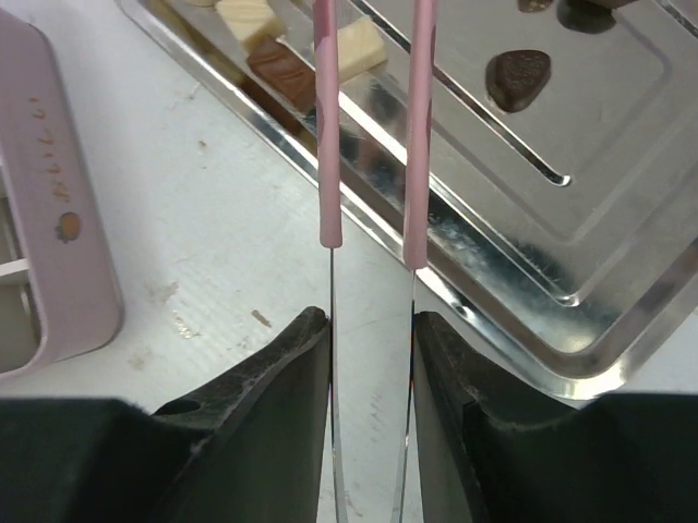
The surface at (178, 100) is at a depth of 25.8 centimetres.
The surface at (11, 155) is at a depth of 21.0 centimetres.
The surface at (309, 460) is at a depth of 9.0 centimetres.
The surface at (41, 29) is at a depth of 26.3 centimetres.
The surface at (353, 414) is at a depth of 25.2 centimetres.
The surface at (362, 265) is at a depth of 25.1 centimetres.
